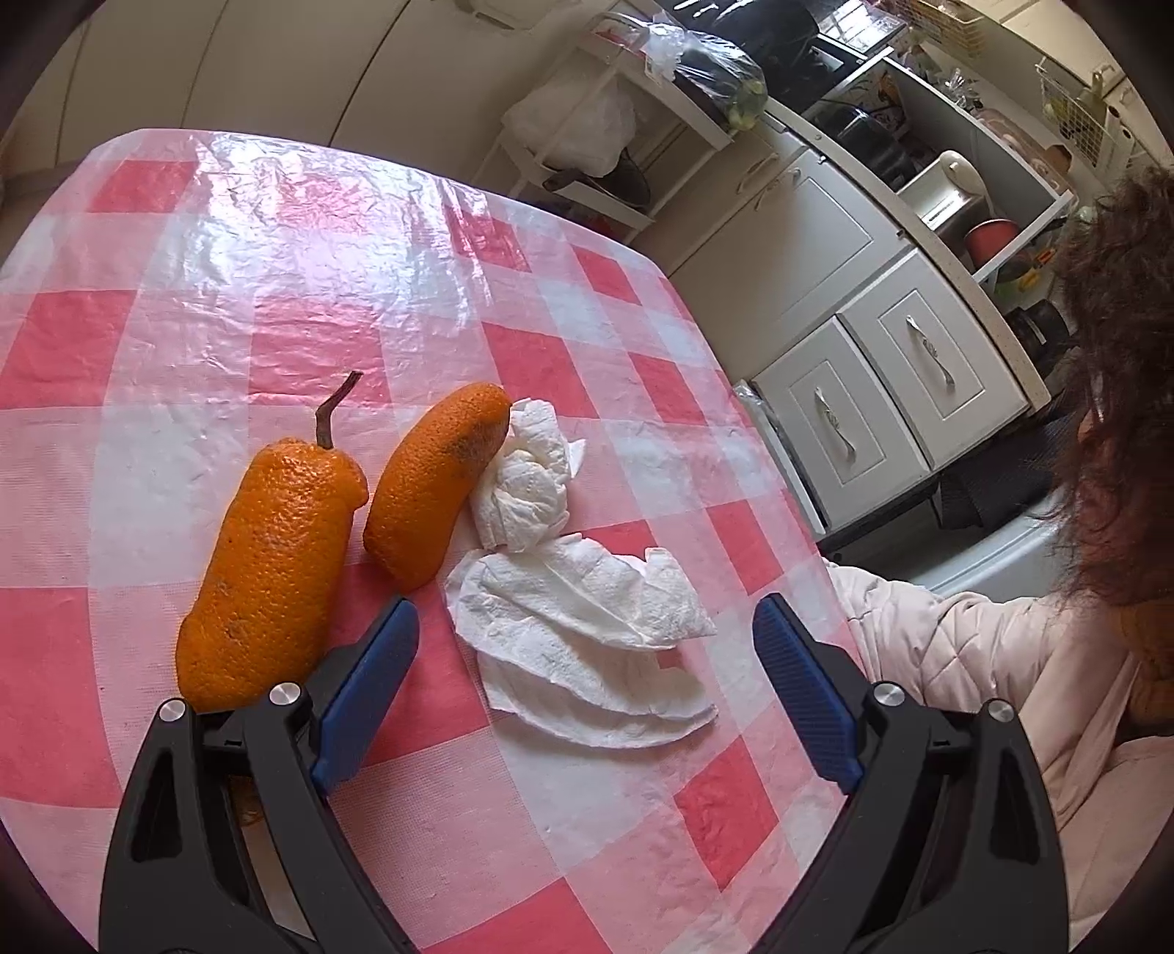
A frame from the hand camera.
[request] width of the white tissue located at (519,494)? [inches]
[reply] 1.2in.
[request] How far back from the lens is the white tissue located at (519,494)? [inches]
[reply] 5.9in.
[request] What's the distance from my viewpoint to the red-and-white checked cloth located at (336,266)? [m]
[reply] 0.168m.
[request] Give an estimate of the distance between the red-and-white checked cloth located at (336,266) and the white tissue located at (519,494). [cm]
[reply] 13.8cm.
